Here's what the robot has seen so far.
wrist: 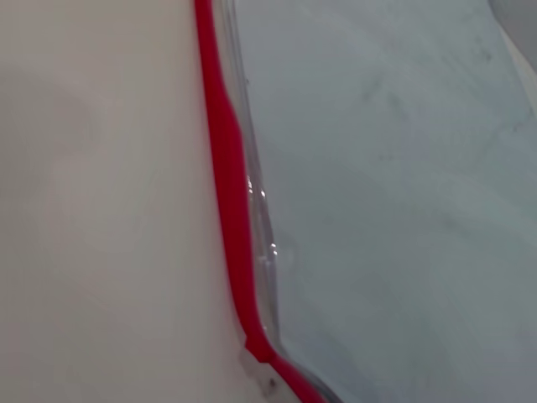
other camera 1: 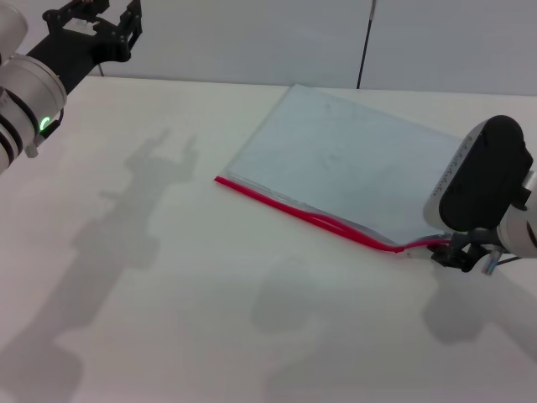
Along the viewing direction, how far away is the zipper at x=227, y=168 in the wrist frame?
It's about 9.0 in away.

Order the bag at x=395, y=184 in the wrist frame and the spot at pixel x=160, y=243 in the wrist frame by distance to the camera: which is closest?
The spot at pixel x=160, y=243 in the wrist frame is nearer the lens.

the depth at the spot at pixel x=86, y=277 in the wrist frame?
The spot at pixel x=86, y=277 in the wrist frame sits about 7.3 in away.

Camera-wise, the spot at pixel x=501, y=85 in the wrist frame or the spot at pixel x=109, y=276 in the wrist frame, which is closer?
The spot at pixel x=109, y=276 in the wrist frame is closer.

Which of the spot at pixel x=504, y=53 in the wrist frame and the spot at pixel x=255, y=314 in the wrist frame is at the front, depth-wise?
The spot at pixel x=255, y=314 in the wrist frame is nearer.

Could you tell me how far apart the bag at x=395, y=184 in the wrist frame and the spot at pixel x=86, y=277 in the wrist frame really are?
About 6.2 in, straight-line.

